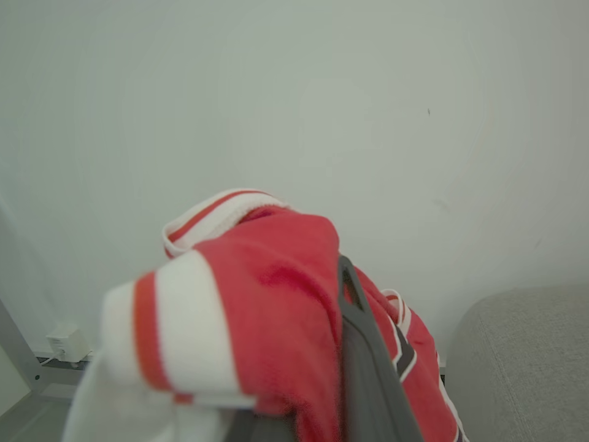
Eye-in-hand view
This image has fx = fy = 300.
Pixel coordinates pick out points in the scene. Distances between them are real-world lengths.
Euclidean the spot at pixel (419, 288)–the spot at pixel (470, 76): 0.386 metres.
Euclidean distance the spot at pixel (522, 388) to the spot at pixel (43, 339): 1.299 metres.
depth reading for the spot at pixel (78, 131): 0.687 metres.
viewer distance to the spot at pixel (470, 76): 0.441 metres.
